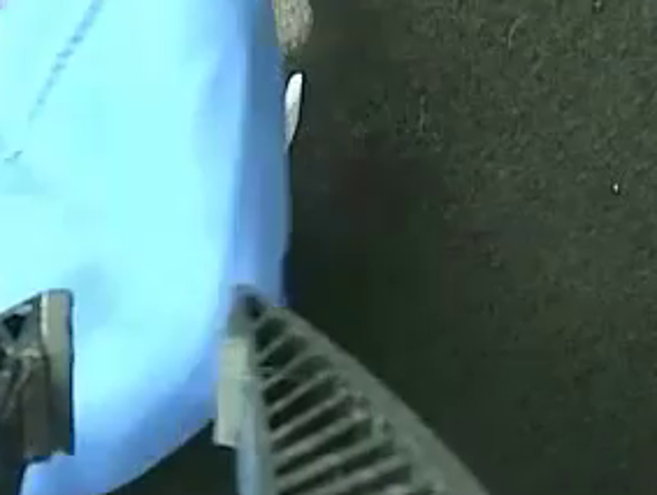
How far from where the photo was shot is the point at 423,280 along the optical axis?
270 millimetres

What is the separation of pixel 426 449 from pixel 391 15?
6.66 inches

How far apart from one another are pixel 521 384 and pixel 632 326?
3.0cm

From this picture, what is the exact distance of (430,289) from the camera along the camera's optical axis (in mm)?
270

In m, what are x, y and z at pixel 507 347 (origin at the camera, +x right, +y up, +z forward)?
(0.043, -0.024, 0.275)

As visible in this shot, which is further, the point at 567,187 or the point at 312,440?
the point at 567,187

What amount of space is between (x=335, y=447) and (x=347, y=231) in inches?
6.37

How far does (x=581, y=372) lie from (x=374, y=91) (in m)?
0.087

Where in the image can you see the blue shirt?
(133, 80)

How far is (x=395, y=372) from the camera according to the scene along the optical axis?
27.5 centimetres

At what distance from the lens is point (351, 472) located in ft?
0.333

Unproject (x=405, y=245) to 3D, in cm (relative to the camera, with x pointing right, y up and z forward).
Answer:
(1.9, 0.1, 26.7)

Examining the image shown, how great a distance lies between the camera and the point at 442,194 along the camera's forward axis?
0.266 meters

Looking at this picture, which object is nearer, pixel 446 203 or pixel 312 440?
pixel 312 440

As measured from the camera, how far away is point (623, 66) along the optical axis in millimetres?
263

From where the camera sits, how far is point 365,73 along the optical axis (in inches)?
10.15

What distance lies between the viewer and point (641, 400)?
0.281 m
